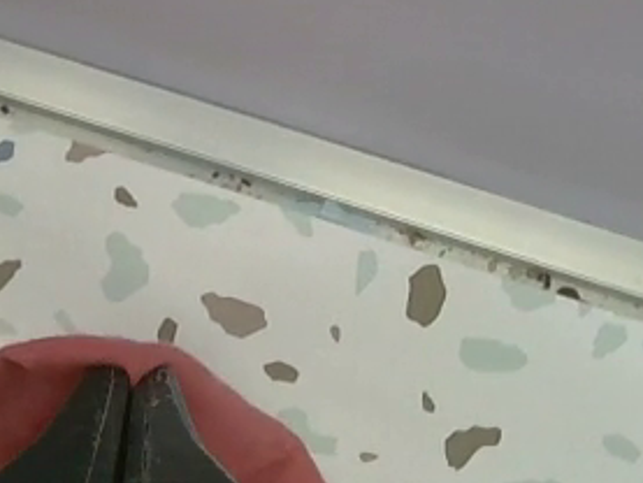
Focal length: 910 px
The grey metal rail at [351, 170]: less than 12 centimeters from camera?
No
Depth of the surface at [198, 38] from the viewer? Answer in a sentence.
Looking through the camera, the surface at [198, 38] is about 28.0 centimeters away.
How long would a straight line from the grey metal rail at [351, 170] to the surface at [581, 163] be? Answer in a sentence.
The 3D distance between the grey metal rail at [351, 170] and the surface at [581, 163] comes to 7.1 centimeters.
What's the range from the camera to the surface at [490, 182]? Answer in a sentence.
The surface at [490, 182] appears at a camera distance of 30.9 centimeters.
